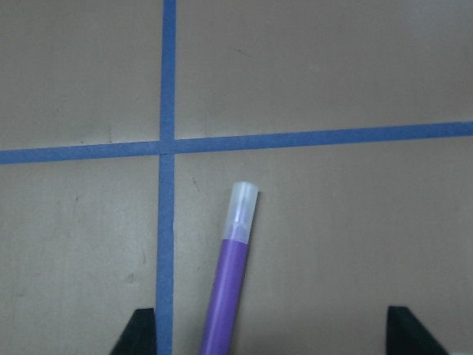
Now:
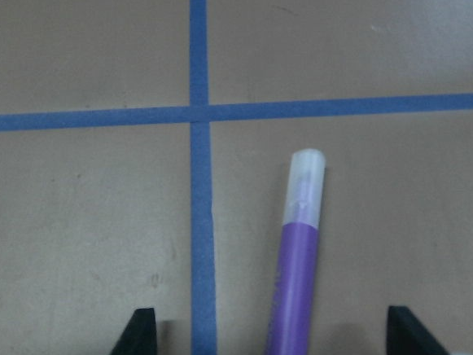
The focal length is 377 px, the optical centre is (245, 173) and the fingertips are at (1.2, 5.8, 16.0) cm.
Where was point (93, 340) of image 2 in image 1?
[89, 319]
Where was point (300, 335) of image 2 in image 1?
[227, 320]
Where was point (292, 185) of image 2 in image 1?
[231, 209]
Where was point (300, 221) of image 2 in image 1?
[233, 238]
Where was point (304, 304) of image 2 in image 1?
[232, 299]
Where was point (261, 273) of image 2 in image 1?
[206, 274]
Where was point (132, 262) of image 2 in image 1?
[115, 264]
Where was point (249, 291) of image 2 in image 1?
[197, 286]
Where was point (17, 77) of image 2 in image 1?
[26, 115]
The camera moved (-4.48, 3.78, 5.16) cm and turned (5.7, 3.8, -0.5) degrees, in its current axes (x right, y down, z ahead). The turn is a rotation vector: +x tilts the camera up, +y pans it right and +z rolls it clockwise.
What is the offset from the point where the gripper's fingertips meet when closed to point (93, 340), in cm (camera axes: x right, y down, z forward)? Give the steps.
In image 1: (89, 319)
Lens distortion: small
Corrected for the turn = (89, 319) rotated by (-5.7, -3.8, 0.5) degrees = (49, 368)
Parallax in x = 49 - 93 = -44 px
Pixels from centre = 49 - 245 = -196 px
Depth = (focal length × move right - pixels from centre × move ahead) / parallax = (377 × (-4.48) - (-196) × 5.16) / (-44) = (-1688.96 - (-1011.36)) / (-44) = -677.6 / (-44) = 15.4 cm
Right of the camera = (x - centre x) × depth / focal length = (93 - 245) × 15.4 / 377 = -6.2 cm
Down from the camera = (y - centre y) × depth / focal length = (340 - 173) × 15.4 / 377 = 6.8 cm
From the fingertips = (right, down, depth) - fingertips = (-6.2, 6.8, 15.4) - (1.2, 5.8, 16.0) = (-7.4, 1.0, -0.6) cm
Between the fingers? no
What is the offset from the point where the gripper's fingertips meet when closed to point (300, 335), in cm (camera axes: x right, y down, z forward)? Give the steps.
In image 1: (227, 320)
Lens distortion: small
Corrected for the turn = (227, 320) rotated by (-5.7, -3.8, 0.5) degrees = (199, 366)
Parallax in x = 199 - 300 = -101 px
Pixels from centre = 199 - 245 = -46 px
Depth = (focal length × move right - pixels from centre × move ahead) / parallax = (377 × (-4.48) - (-46) × 5.16) / (-101) = (-1688.96 - (-237.36)) / (-101) = -1451.6 / (-101) = 14.4 cm
Right of the camera = (x - centre x) × depth / focal length = (300 - 245) × 14.4 / 377 = 2.1 cm
Down from the camera = (y - centre y) × depth / focal length = (335 - 173) × 14.4 / 377 = 6.2 cm
From the fingertips = (right, down, depth) - fingertips = (2.1, 6.2, 14.4) - (1.2, 5.8, 16.0) = (0.9, 0.4, -1.6) cm
Between the fingers? yes
